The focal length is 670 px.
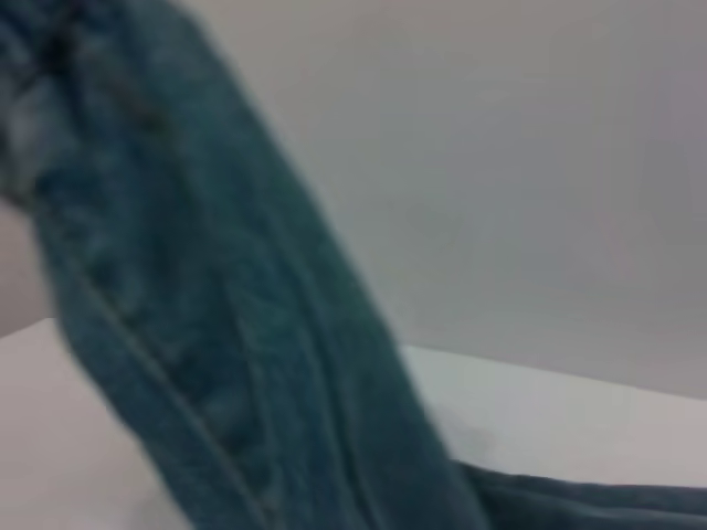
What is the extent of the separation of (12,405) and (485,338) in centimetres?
35.0

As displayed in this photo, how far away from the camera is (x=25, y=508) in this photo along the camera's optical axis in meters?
0.376

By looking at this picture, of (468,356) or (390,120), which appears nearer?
(390,120)

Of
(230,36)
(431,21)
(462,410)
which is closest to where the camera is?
(431,21)

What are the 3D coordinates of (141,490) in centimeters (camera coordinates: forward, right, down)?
(37.1, -12.0, 12.3)

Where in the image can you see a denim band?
(222, 332)

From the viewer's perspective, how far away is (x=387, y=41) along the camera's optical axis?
36.6 centimetres

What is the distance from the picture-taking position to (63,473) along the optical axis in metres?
0.402

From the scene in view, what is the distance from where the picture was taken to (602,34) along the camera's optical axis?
0.974 ft

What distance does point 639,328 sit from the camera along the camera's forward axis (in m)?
0.359

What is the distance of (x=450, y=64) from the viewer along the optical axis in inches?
13.78

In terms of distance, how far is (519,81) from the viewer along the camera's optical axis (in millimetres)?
331

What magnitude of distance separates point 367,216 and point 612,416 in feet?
0.631

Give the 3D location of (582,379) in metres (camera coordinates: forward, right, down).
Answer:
(0.396, 0.130, 0.066)

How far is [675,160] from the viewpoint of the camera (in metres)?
0.305

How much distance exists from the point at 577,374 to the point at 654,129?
0.158 m

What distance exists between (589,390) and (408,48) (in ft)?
0.712

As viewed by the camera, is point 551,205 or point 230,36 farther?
point 230,36
